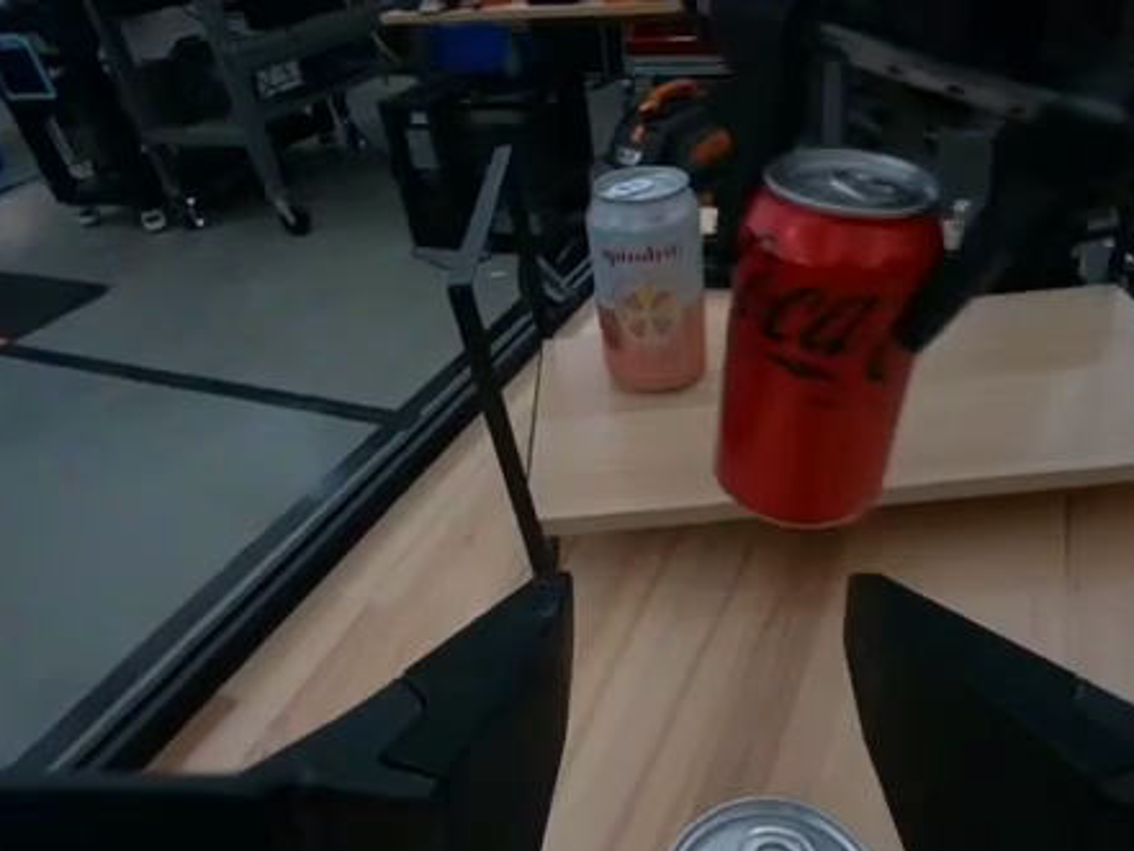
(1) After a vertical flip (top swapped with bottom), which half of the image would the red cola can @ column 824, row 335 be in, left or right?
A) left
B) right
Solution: B
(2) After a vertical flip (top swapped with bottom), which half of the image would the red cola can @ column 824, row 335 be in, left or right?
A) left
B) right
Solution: B
